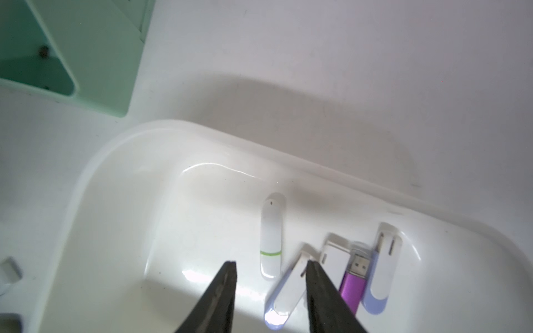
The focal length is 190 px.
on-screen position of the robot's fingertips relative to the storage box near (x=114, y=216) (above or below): Below
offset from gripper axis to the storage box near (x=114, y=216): Left by 10 cm / up by 1 cm
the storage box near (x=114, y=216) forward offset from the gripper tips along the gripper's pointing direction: 3 cm
